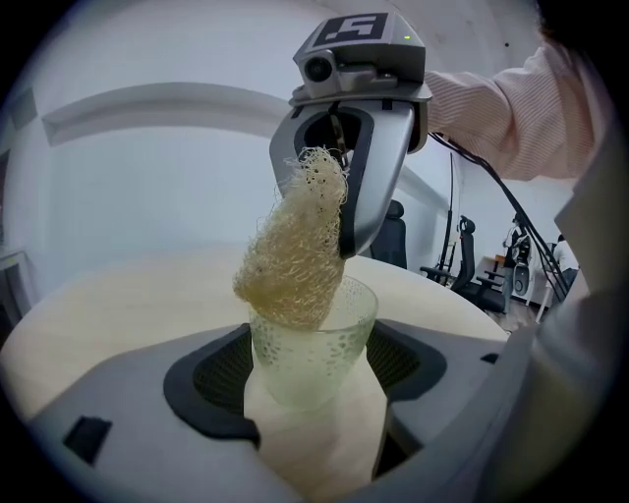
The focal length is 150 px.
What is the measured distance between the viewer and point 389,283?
1.233ft

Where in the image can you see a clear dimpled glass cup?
[313, 353]

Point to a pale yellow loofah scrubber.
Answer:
(293, 254)

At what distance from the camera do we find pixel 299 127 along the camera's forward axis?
8.0 centimetres

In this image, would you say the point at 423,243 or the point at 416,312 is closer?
the point at 416,312

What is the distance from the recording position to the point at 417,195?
1.416 meters

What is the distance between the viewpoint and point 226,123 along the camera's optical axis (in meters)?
0.510

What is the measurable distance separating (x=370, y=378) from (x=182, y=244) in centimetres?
76.7

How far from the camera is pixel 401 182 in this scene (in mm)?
1230

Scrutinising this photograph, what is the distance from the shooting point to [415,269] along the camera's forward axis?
5.344 feet

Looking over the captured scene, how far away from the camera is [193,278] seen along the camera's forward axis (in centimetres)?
26.7

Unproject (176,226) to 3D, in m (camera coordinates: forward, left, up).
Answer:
(0.500, 0.590, 0.102)

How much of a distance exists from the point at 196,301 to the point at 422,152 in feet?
6.516

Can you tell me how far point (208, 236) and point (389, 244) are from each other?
1.066 m

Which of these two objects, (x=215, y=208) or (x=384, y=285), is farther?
(x=215, y=208)

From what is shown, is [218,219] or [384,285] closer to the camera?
[384,285]

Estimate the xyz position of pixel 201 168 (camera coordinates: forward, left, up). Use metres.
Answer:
(0.511, 0.489, 0.360)

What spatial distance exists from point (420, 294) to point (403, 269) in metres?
0.195

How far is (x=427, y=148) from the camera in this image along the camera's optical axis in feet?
4.035
